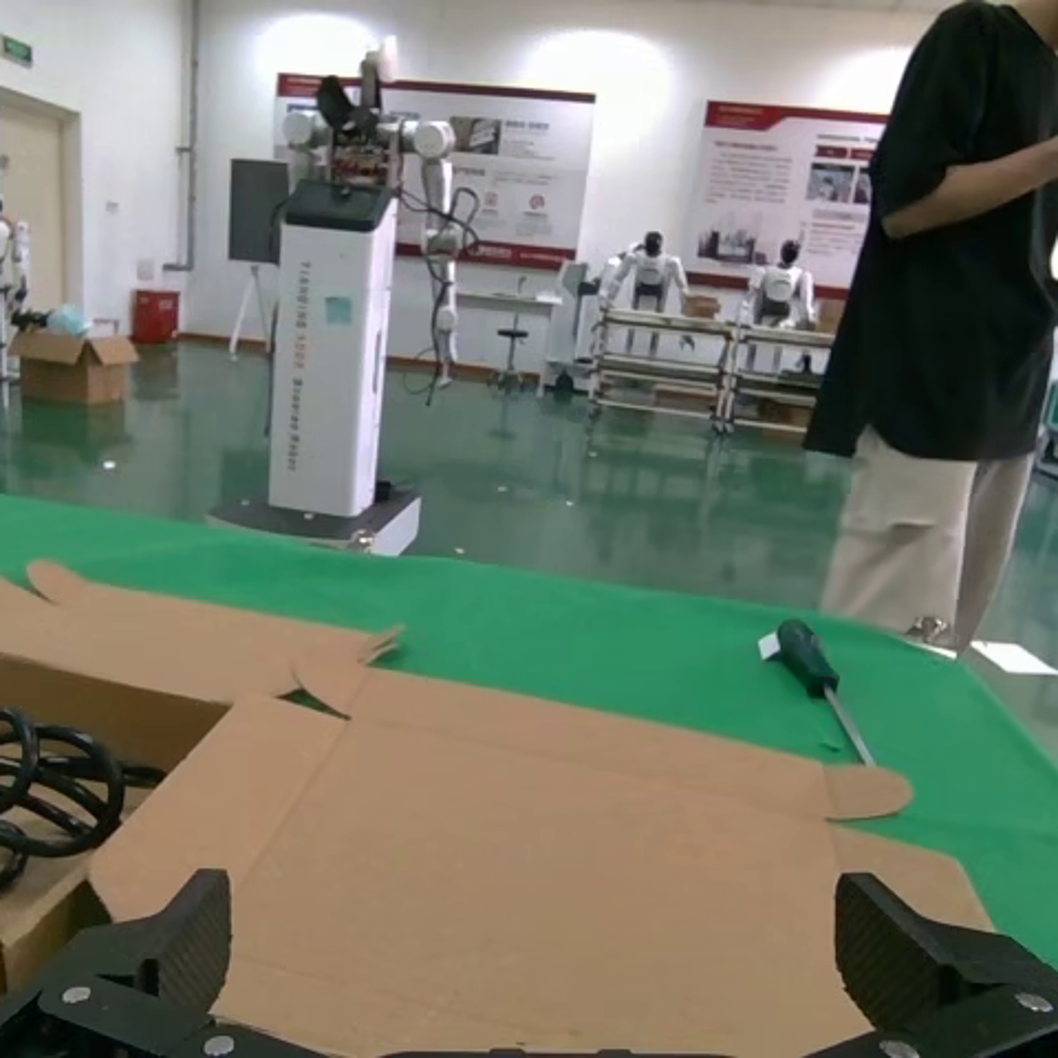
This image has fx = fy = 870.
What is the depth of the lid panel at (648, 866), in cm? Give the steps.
True size ≈ 34.5 cm
Edge pixels: (93, 866), (957, 866)
Size in the image = 957 - 93 = 864 px
Depth = focal length · true size / size in the image = 870 · 34.5 / 864 = 34.7 cm
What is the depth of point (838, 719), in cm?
60.3
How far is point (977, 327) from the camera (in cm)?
130.0
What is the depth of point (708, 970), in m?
0.312
